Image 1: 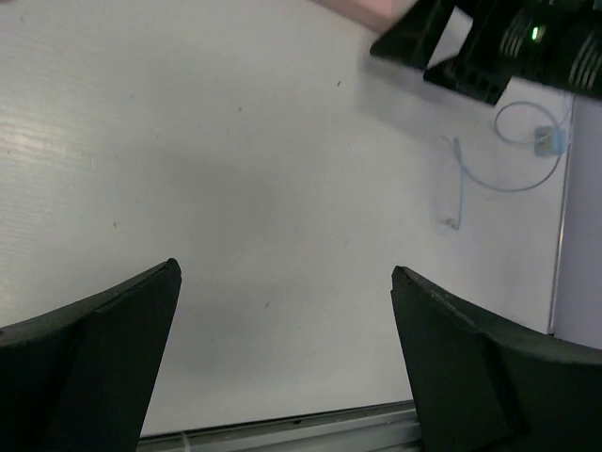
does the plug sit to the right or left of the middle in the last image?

right

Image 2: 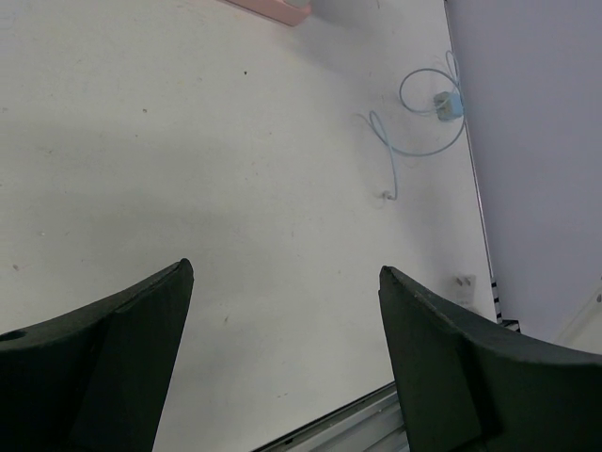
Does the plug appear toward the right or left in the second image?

right

